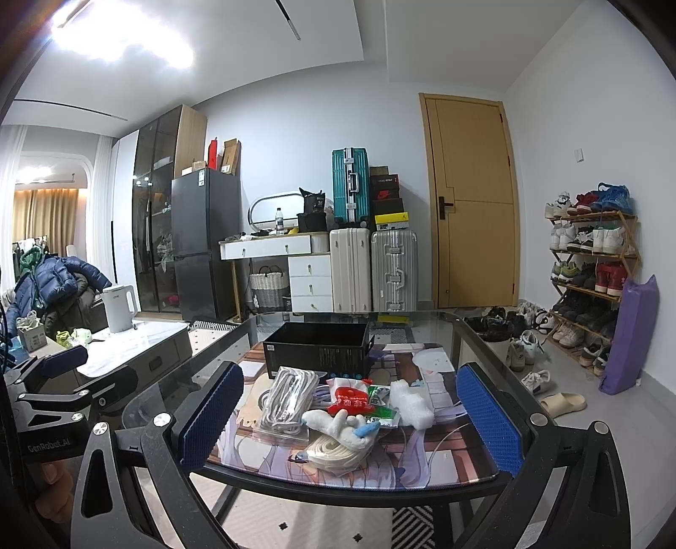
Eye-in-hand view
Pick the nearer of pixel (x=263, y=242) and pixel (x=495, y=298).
Pixel (x=263, y=242) is closest.
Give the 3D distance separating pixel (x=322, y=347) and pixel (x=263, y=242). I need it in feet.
It comes to 5.8 ft.
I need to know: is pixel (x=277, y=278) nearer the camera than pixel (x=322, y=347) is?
nope
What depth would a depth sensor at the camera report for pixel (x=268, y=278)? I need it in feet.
Maybe 6.9 ft.
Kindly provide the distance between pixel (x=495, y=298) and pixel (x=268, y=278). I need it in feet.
Just about 7.0 ft.
